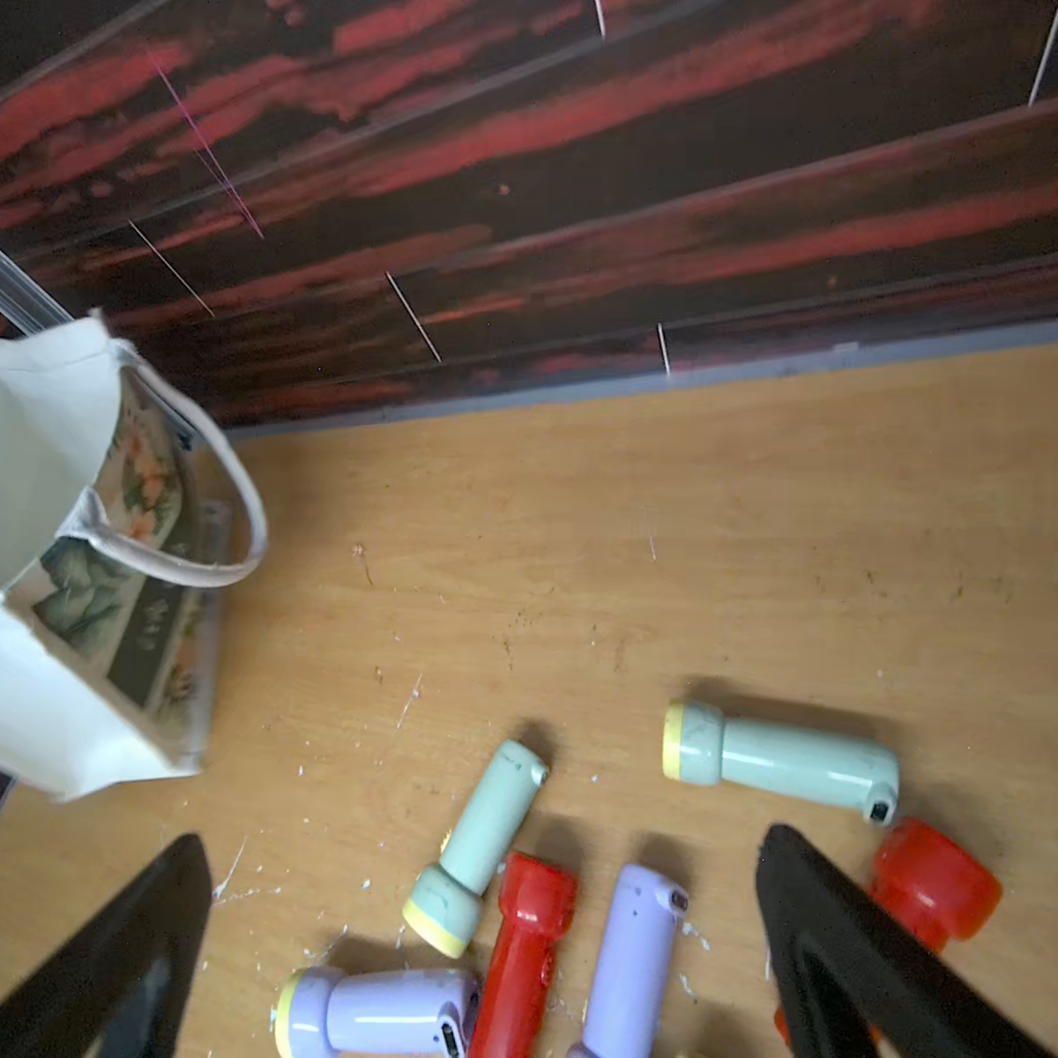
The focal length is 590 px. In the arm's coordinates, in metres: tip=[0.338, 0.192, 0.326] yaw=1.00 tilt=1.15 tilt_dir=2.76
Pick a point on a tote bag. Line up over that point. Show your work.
Tote bag: at (11, 614)
Going straight down, the gripper lands at: (694, 969)
Offset right in the image ≈ -0.315 m
Offset up in the image ≈ 0.147 m
Image right, in the arm's axes = (cos(yaw), sin(yaw)) = (cos(1.00), sin(1.00)) = (0.540, 0.841)
Image up, in the arm's axes = (-sin(yaw), cos(yaw)) = (-0.841, 0.540)
Move = offset right × image right + offset up × image up = -0.315 × (0.540, 0.841) + 0.147 × (-0.841, 0.540) = (-0.294, -0.186) m
Target = tip + move = (0.338, 0.192) + (-0.294, -0.186) = (0.044, 0.006) m
Distance to move = √((-0.294)² + (-0.186)²) = 0.348 m
Lined up before the move (within 0.02 m)? 0.348 ≥ 0.02, so no
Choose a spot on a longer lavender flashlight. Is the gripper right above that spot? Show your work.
Longer lavender flashlight: at (622, 1019)
Going straight down, the gripper lands at: (694, 969)
Offset right in the image ≈ -0.036 m
Offset up in the image ≈ -0.021 m
Image right, in the arm's axes = (cos(yaw), sin(yaw)) = (cos(1.00), sin(1.00)) = (0.540, 0.841)
Image up, in the arm's axes = (-sin(yaw), cos(yaw)) = (-0.841, 0.540)
Move = offset right × image right + offset up × image up = -0.036 × (0.540, 0.841) + (-0.021) × (-0.841, 0.540) = (-0.002, -0.042) m
Target = tip + move = (0.338, 0.192) + (-0.002, -0.042) = (0.336, 0.150) m
Distance to move = √((-0.002)² + (-0.042)²) = 0.042 m
Lined up (within 0.02 m)? 0.042 ≥ 0.02, so no
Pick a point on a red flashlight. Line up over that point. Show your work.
Red flashlight: at (933, 887)
Going straight down, the gripper lands at: (694, 969)
Offset right in the image ≈ 0.116 m
Offset up in the image ≈ 0.026 m
Image right, in the arm's axes = (cos(yaw), sin(yaw)) = (cos(1.00), sin(1.00)) = (0.540, 0.841)
Image up, in the arm's axes = (-sin(yaw), cos(yaw)) = (-0.841, 0.540)
Move = offset right × image right + offset up × image up = 0.116 × (0.540, 0.841) + 0.026 × (-0.841, 0.540) = (0.041, 0.112) m
Target = tip + move = (0.338, 0.192) + (0.041, 0.112) = (0.379, 0.304) m
Distance to move = √(0.041² + 0.112²) = 0.119 m
Lined up before the move (within 0.02 m)? 0.119 ≥ 0.02, so no
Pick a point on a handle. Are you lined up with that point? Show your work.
Handle: at (86, 523)
Going straight down, the gripper lands at: (694, 969)
Offset right in the image ≈ -0.287 m
Offset up in the image ≈ 0.201 m
Image right, in the arm's axes = (cos(yaw), sin(yaw)) = (cos(1.00), sin(1.00)) = (0.540, 0.841)
Image up, in the arm's axes = (-sin(yaw), cos(yaw)) = (-0.841, 0.540)
Move = offset right × image right + offset up × image up = -0.287 × (0.540, 0.841) + 0.201 × (-0.841, 0.540) = (-0.324, -0.133) m
Target = tip + move = (0.338, 0.192) + (-0.324, -0.133) = (0.014, 0.059) m
Distance to move = √((-0.324)² + (-0.133)²) = 0.350 m
Lined up (within 0.02 m)? 0.350 ≥ 0.02, so no
